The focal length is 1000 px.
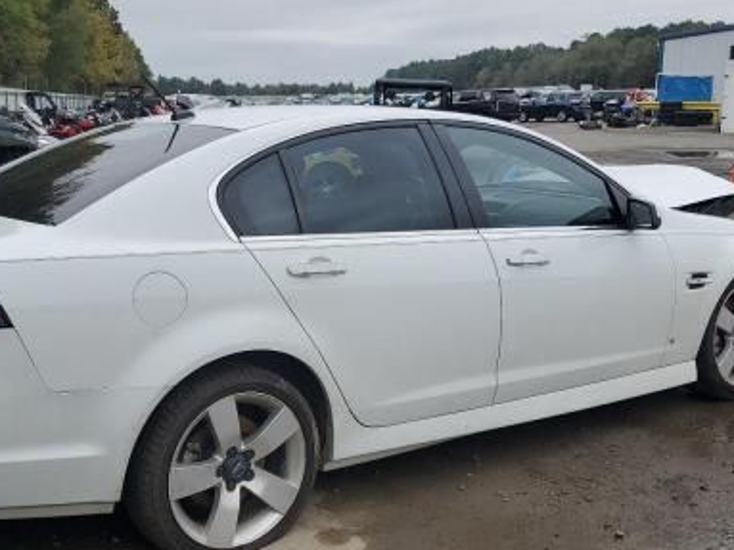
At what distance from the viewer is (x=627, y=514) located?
13.4ft

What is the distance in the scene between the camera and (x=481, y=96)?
46387 millimetres

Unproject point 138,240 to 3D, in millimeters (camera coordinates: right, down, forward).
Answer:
(-758, -115, 3269)

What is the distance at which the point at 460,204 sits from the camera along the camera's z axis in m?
4.20

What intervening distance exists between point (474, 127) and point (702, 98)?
47853mm

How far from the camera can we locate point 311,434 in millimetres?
3621

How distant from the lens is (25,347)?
297 cm

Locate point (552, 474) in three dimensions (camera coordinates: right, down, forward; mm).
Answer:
(821, 886, 4467)

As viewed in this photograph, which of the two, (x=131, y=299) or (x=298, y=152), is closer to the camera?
(x=131, y=299)

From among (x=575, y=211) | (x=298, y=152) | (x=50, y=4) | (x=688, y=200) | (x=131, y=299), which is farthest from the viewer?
(x=50, y=4)

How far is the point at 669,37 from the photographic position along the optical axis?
61408 mm

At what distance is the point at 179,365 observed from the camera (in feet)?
10.5

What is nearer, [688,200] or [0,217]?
[0,217]

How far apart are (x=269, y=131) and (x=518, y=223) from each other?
4.02 ft

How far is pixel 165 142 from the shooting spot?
12.6 ft

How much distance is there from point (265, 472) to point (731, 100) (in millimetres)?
40456

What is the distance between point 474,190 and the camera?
4.28 meters

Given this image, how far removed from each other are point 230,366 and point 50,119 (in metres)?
26.0

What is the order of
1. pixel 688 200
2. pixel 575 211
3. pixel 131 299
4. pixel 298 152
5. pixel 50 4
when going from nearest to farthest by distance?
pixel 131 299
pixel 298 152
pixel 575 211
pixel 688 200
pixel 50 4

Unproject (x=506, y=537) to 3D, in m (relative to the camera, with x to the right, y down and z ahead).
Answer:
(0.54, 1.01, 3.84)

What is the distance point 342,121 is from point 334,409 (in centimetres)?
116

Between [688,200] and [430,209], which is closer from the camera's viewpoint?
[430,209]

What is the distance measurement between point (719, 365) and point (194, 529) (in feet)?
10.4
